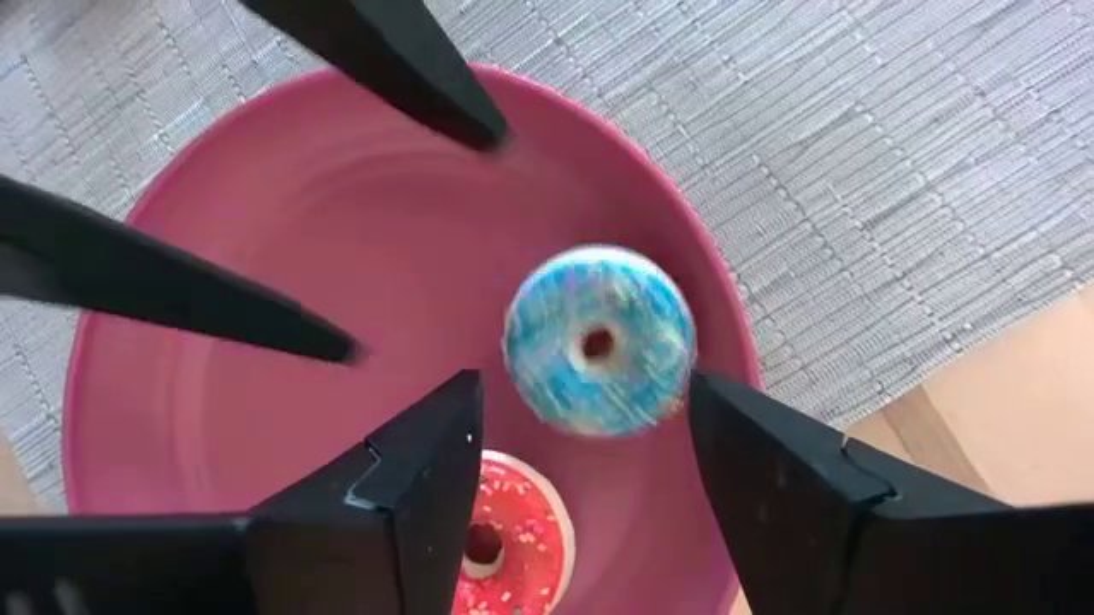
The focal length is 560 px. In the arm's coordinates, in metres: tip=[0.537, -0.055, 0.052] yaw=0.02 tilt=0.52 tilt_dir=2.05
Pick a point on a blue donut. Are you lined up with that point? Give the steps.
Blue donut: at (597, 342)
Where the gripper would land: (615, 396)
Offset right in the picture ≈ -0.004 m
Offset up in the picture ≈ 0.013 m
Picture right, in the arm's axes = (cos(yaw), sin(yaw)) = (cos(0.02), sin(0.02)) = (1.000, 0.020)
Picture up, in the arm's axes = (-sin(yaw), cos(yaw)) = (-0.020, 1.000)
Move = offset right × picture right + offset up × picture up = -0.004 × (1.000, 0.020) + 0.013 × (-0.020, 1.000) = (-0.004, 0.013) m
Goal = tip + move = (0.537, -0.055) + (-0.004, 0.013) = (0.533, -0.042) m
Length of the move = √((-0.004)² + 0.013²) = 0.014 m
Lined up (within 0.02 m)? 0.014 < 0.02, so yes
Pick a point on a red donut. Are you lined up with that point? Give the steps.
Red donut: at (496, 533)
Where the gripper would land: (615, 396)
Offset right in the picture ≈ -0.030 m
Offset up in the picture ≈ -0.034 m
Picture right, in the arm's axes = (cos(yaw), sin(yaw)) = (cos(0.02), sin(0.02)) = (1.000, 0.020)
Picture up, in the arm's axes = (-sin(yaw), cos(yaw)) = (-0.020, 1.000)
Move = offset right × picture right + offset up × picture up = -0.030 × (1.000, 0.020) + (-0.034) × (-0.020, 1.000) = (-0.029, -0.035) m
Goal = tip + move = (0.537, -0.055) + (-0.029, -0.035) = (0.508, -0.090) m
Length of the move = √((-0.029)² + (-0.035)²) = 0.045 m
Lined up (within 0.02 m)? 0.045 ≥ 0.02, so no
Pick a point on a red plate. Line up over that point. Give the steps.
Red plate: at (257, 204)
Where the gripper would land: (615, 396)
Offset right in the picture ≈ -0.111 m
Offset up in the picture ≈ 0.057 m
Picture right, in the arm's axes = (cos(yaw), sin(yaw)) = (cos(0.02), sin(0.02)) = (1.000, 0.020)
Picture up, in the arm's axes = (-sin(yaw), cos(yaw)) = (-0.020, 1.000)
Move = offset right × picture right + offset up × picture up = -0.111 × (1.000, 0.020) + 0.057 × (-0.020, 1.000) = (-0.112, 0.055) m
Goal = tip + move = (0.537, -0.055) + (-0.112, 0.055) = (0.425, 0.000) m
Length of the move = √((-0.112)² + 0.055²) = 0.125 m
Lined up already (within 0.02 m)? 0.125 ≥ 0.02, so no
